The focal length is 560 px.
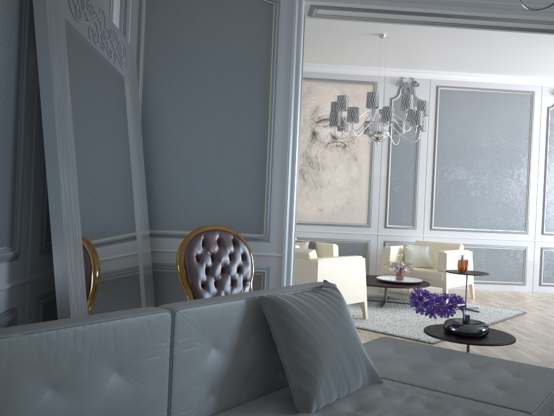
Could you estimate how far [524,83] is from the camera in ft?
23.2

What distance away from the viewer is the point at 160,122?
3275 millimetres

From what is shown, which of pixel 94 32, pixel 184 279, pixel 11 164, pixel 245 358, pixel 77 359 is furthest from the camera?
pixel 184 279

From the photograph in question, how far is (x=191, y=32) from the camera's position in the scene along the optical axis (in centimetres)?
328

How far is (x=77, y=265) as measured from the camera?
1.89 meters

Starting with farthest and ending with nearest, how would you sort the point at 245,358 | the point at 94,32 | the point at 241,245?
the point at 241,245, the point at 94,32, the point at 245,358

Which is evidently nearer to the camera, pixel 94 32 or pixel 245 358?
pixel 245 358

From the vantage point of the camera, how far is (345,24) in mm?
5362

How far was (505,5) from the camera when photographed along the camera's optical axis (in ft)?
11.0

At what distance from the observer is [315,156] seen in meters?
6.96

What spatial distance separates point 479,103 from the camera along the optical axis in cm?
705

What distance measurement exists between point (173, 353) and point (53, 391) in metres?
0.32

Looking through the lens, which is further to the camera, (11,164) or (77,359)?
(11,164)

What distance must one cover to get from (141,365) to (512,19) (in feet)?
10.4

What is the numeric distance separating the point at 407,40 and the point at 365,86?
1.26 metres

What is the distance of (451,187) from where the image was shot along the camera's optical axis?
277 inches

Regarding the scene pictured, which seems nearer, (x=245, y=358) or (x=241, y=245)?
(x=245, y=358)

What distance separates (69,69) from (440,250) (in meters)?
5.28

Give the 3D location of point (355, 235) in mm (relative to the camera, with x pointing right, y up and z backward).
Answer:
(998, -344, -6991)

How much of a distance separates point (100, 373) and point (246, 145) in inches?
85.9

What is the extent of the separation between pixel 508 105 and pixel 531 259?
201 centimetres

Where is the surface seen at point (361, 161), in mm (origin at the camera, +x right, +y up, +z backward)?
(1068, 589, -6988)

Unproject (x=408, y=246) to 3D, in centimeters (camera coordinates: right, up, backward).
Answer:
(156, -46, -652)
